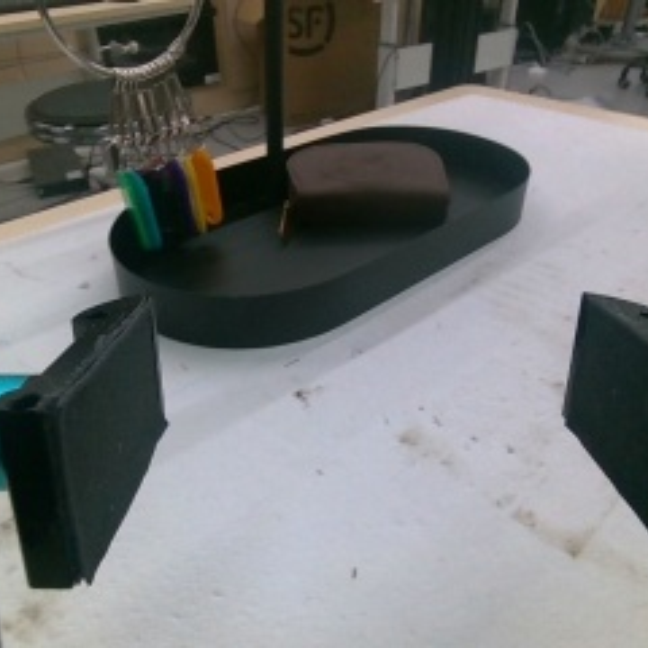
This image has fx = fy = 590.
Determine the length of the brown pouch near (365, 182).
4.0 inches end to end.
